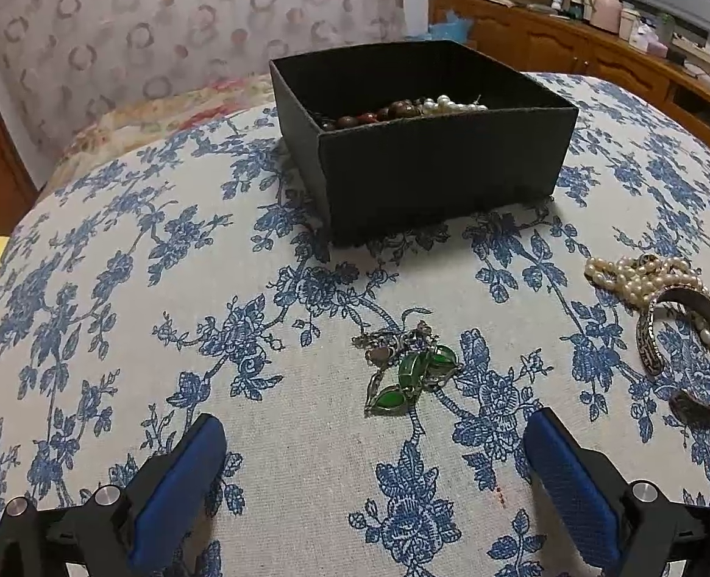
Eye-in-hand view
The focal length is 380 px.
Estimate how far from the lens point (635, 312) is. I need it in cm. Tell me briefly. In camera coordinates, point (635, 312) has a depth of 13.4 cm.
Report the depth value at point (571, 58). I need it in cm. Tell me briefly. The z-distance from the camera to point (571, 58) is 111.9 cm.
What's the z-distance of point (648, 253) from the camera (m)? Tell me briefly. From the lens, point (648, 253) is about 0.157 m away.
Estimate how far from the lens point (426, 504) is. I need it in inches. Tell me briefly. In camera coordinates, point (426, 504) has a depth of 3.8 in.
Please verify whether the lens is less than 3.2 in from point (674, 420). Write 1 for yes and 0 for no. 0
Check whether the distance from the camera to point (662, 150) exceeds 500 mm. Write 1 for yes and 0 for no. 0
